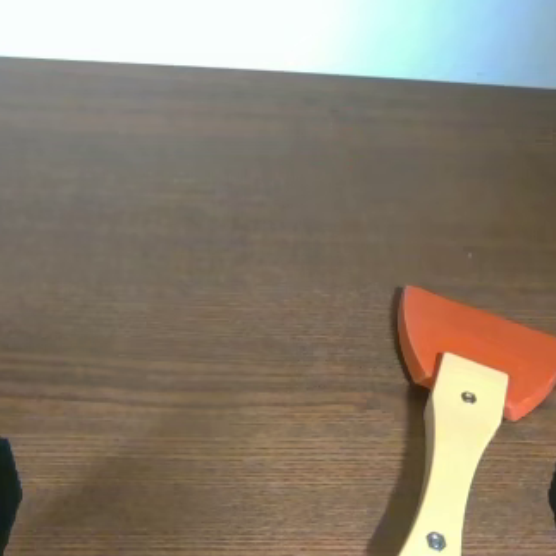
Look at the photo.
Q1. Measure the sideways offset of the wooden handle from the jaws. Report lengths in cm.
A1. 9.4cm to the right

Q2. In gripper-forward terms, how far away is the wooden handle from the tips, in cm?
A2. 15.5cm

